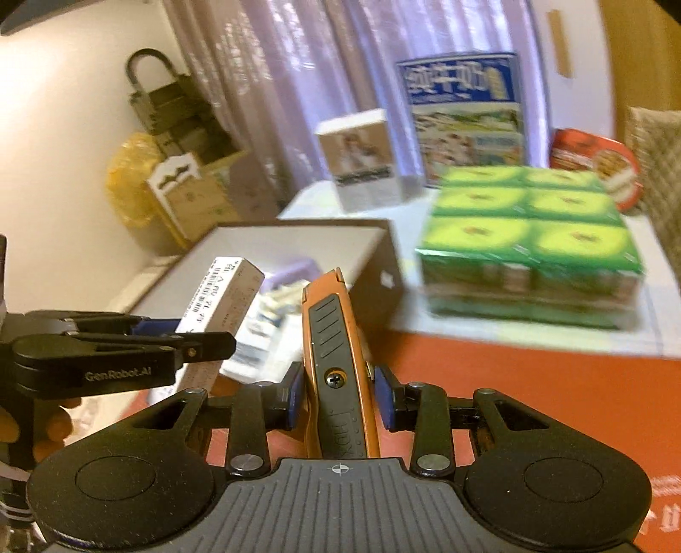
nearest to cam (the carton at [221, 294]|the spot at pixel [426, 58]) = carton at [221, 294]
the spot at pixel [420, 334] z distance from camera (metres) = 0.382
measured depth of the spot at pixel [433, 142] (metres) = 0.560
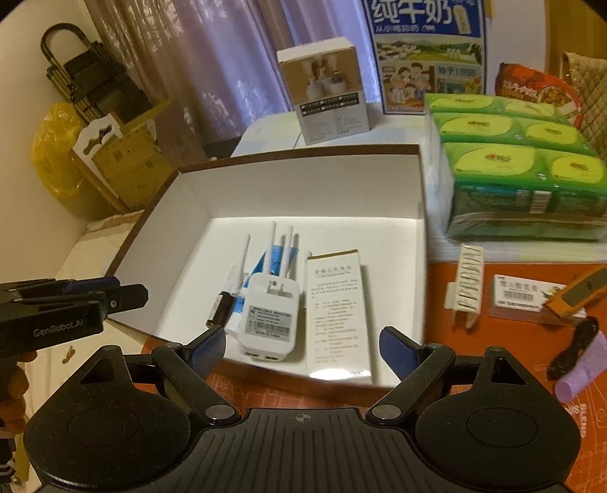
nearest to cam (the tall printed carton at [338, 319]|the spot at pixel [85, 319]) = spot at pixel [85, 319]
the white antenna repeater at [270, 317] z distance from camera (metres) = 0.285
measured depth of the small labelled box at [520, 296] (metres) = 0.234
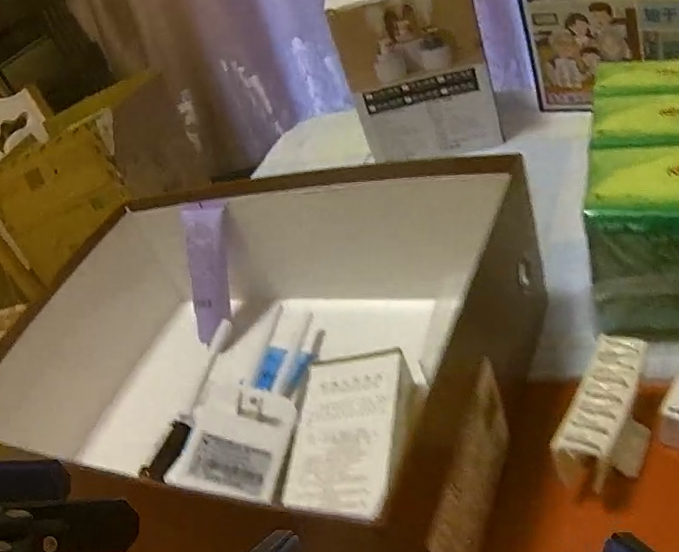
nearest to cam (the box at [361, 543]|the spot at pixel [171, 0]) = box at [361, 543]
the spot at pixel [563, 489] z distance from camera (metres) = 0.311
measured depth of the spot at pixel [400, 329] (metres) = 0.457
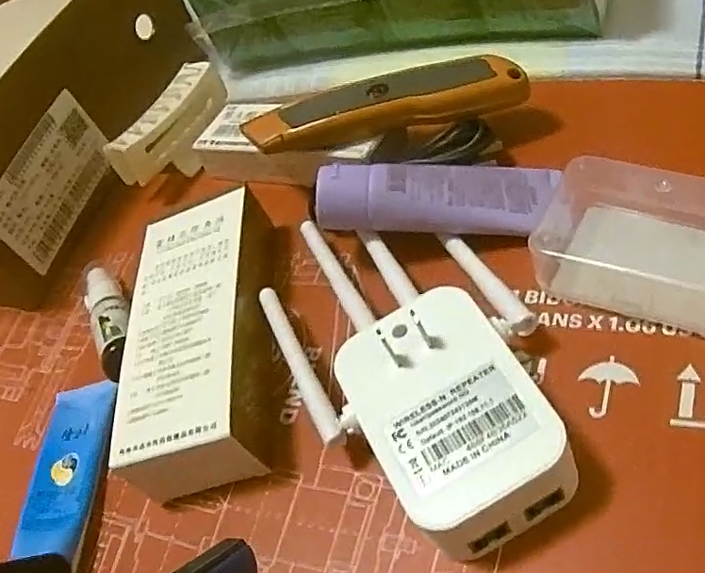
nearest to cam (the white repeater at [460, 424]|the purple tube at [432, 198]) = white repeater
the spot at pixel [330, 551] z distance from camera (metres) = 0.249
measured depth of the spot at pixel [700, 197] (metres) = 0.251
